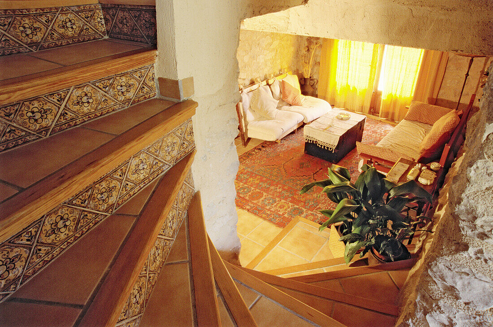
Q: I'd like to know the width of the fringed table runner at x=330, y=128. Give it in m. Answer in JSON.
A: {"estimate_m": 0.43}
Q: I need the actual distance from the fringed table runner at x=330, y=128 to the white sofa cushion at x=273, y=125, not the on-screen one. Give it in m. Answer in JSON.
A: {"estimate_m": 0.74}
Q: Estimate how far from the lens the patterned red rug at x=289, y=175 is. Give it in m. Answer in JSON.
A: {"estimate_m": 4.15}
